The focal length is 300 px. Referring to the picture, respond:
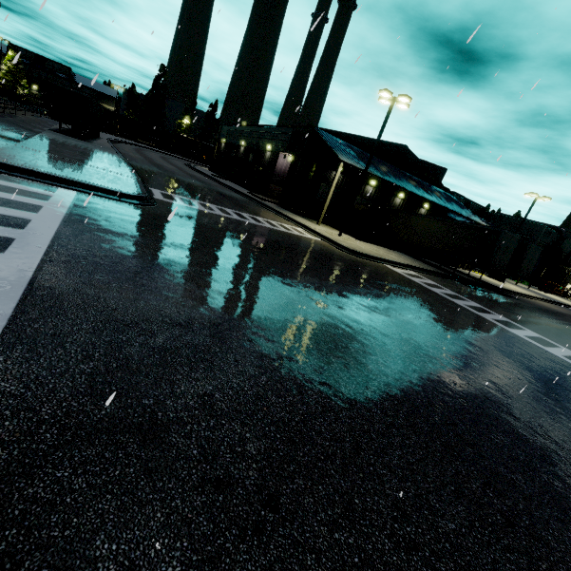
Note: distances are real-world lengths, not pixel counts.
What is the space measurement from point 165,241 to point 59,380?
6.02 meters

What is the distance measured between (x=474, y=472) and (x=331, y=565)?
267cm

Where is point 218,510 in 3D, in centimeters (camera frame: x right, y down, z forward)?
(-56, 186, 254)

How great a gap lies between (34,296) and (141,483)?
10.9 feet

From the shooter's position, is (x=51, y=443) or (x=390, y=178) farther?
(x=390, y=178)

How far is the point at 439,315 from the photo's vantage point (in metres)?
11.5

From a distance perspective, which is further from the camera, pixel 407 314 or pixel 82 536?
pixel 407 314

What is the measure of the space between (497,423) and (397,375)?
1.79 meters

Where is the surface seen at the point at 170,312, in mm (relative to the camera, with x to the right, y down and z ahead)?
(-1970, 447, 5164)

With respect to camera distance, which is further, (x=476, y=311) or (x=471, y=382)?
(x=476, y=311)

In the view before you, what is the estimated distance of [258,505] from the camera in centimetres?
270

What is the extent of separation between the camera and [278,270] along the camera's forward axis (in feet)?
32.3

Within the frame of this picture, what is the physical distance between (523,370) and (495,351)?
3.01 ft

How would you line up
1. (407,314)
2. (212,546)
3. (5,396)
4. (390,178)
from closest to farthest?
(212,546) < (5,396) < (407,314) < (390,178)

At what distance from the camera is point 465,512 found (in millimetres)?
3428

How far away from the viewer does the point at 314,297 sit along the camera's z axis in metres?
8.48

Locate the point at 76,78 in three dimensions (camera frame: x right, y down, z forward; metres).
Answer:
(-48.68, -48.28, 68.55)

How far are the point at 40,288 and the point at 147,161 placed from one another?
103 ft

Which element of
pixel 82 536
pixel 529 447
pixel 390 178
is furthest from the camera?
pixel 390 178

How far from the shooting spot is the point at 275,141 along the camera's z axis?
34.3m

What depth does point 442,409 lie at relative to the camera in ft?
17.3

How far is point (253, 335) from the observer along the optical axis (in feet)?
17.7

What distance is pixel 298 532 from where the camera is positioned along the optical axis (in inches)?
103
